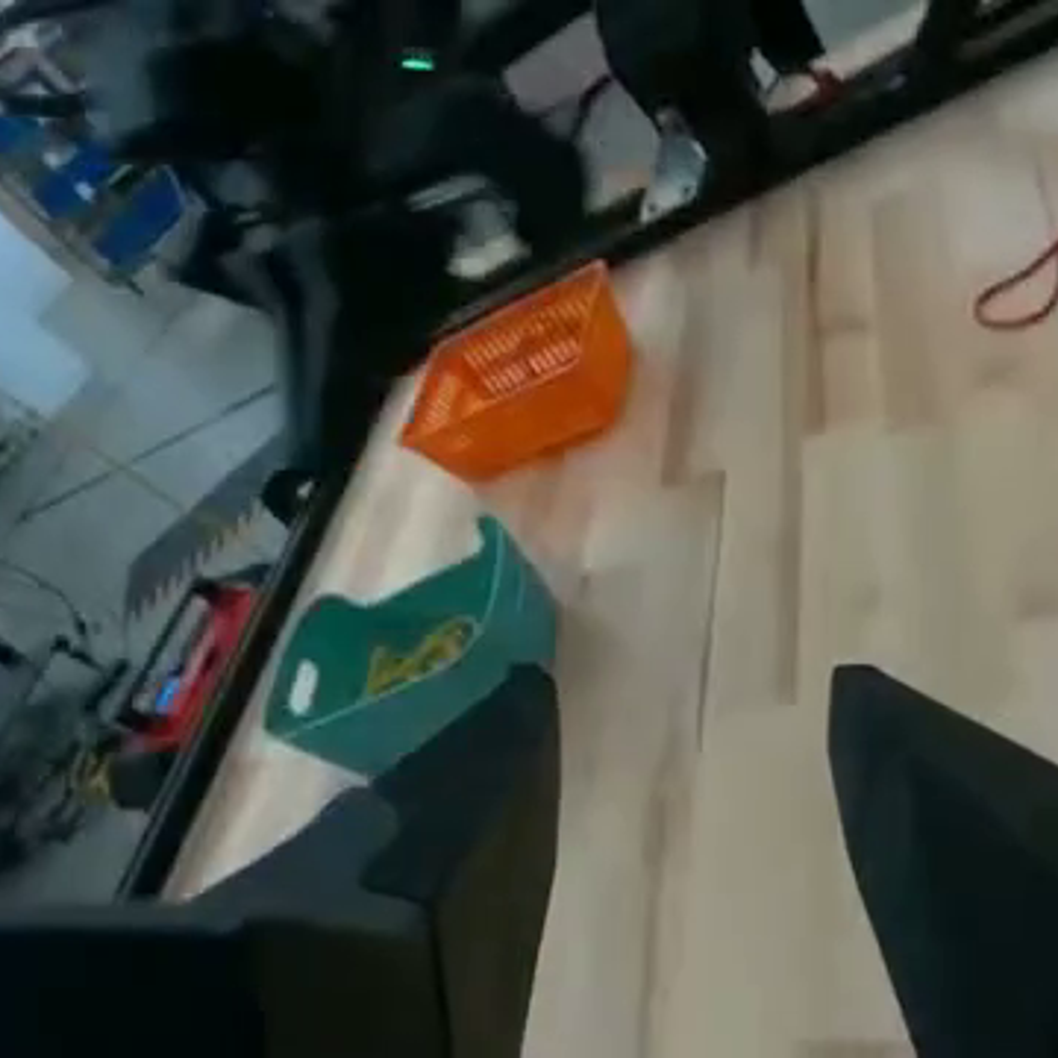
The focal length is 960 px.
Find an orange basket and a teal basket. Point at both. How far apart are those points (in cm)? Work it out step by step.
Orange basket: pixel (527, 342), depth ≈ 67.8 cm
Teal basket: pixel (362, 650), depth ≈ 55.3 cm
Offset in the image plane ≈ 22.1 cm
Depth offset = 67.8 − 55.3 = 12.5 cm
Total distance = √(offset in the image plane² + depth offset²) = √(22.1² + 12.5²) = 25.4 cm
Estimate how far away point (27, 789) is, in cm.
284.9
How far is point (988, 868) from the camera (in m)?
0.070
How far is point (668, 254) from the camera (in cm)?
71.3
